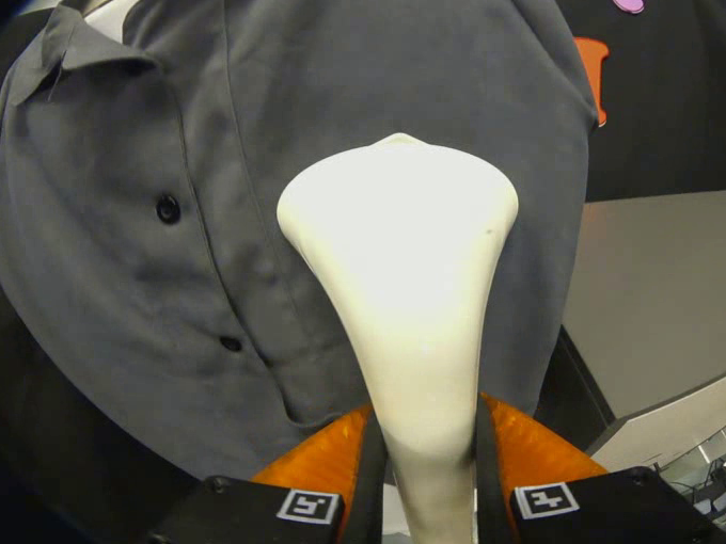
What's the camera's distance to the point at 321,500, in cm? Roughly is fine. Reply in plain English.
In camera coordinates, the point at 321,500 has a depth of 7 centimeters.

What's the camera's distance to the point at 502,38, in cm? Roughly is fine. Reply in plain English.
In camera coordinates, the point at 502,38 has a depth of 14 centimeters.

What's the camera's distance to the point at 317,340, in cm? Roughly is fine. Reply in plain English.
In camera coordinates, the point at 317,340 has a depth of 22 centimeters.

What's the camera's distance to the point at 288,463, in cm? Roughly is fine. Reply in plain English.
In camera coordinates, the point at 288,463 has a depth of 9 centimeters.

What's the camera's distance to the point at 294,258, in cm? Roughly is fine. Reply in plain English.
In camera coordinates, the point at 294,258 has a depth of 20 centimeters.

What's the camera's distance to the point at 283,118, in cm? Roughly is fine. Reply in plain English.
In camera coordinates, the point at 283,118 has a depth of 16 centimeters.

